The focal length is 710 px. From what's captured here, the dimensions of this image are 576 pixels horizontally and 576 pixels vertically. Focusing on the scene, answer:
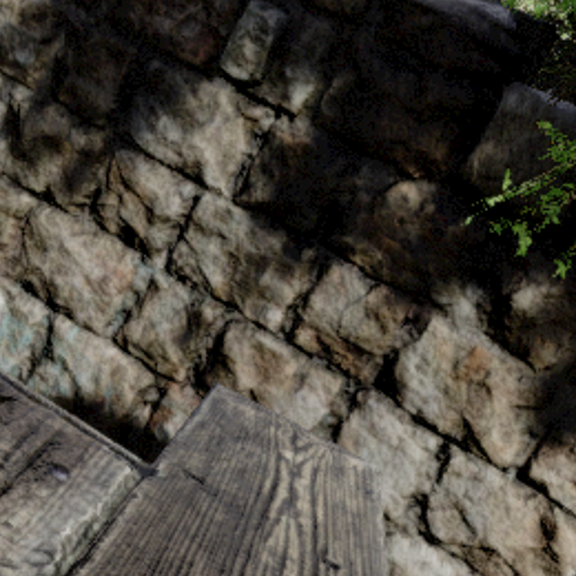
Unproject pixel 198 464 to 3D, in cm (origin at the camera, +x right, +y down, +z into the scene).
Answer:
(-18, 32, 141)

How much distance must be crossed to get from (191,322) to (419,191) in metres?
1.09

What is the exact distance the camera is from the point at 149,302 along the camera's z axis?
3.07m

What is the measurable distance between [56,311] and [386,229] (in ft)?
4.94

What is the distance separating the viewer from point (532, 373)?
2.81 m

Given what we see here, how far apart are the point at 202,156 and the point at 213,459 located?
5.54ft

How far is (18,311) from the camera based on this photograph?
3200mm

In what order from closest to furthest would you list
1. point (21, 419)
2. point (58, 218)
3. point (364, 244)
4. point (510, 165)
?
point (21, 419) < point (510, 165) < point (364, 244) < point (58, 218)

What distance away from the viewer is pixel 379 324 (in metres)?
2.90

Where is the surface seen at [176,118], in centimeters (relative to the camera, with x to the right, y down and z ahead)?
(-47, -72, 287)

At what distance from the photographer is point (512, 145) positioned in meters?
2.54

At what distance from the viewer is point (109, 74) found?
2883 mm

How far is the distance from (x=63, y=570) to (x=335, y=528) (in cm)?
68

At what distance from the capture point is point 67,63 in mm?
2904

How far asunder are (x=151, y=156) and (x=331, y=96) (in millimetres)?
799

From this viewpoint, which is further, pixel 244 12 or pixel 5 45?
pixel 5 45

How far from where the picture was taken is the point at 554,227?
258 cm

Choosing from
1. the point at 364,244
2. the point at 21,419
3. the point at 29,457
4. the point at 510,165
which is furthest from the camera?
the point at 364,244

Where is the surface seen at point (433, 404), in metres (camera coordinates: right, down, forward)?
(0.54, 0.42, 2.93)

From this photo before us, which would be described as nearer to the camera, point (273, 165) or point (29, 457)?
point (29, 457)

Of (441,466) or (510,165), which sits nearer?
(510,165)

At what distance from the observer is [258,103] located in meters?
2.79

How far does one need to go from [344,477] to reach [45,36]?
2241 mm
